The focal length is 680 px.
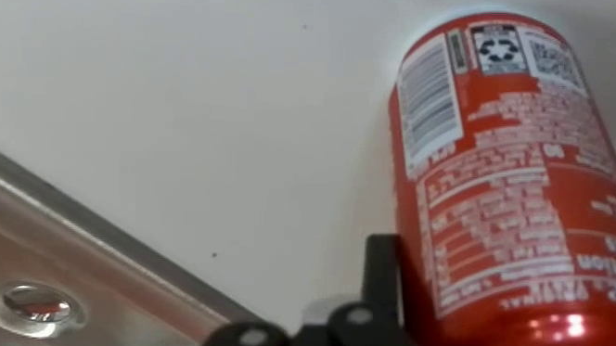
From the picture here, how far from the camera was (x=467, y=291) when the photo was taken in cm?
12.3

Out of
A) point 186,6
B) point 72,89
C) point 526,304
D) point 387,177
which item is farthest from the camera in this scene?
point 387,177

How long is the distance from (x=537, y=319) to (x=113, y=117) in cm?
14.7

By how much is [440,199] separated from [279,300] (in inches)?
6.03

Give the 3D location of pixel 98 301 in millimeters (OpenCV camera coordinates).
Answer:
(-137, 85, 468)

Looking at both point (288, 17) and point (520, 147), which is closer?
point (520, 147)

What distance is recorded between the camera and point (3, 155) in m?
0.229

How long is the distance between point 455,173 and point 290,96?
7.6 centimetres

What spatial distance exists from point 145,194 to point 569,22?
0.483ft

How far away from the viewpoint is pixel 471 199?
0.136 meters

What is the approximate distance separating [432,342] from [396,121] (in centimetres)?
7.2

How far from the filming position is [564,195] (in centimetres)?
13.1

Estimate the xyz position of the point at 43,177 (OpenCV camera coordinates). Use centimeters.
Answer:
(-8.5, 0.2, 23.5)

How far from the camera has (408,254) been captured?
14.6 centimetres

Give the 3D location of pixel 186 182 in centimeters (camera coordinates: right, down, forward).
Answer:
(-4.0, 0.3, 23.4)

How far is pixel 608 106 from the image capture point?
20.4cm

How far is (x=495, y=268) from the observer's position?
4.82 inches

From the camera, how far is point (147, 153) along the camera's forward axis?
0.225 m

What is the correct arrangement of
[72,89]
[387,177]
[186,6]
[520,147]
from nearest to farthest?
[520,147]
[186,6]
[72,89]
[387,177]

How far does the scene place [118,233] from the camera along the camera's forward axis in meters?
0.255

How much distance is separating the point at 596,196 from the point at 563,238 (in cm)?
1.6

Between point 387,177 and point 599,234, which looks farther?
point 387,177

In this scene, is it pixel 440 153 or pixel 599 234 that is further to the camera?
pixel 440 153
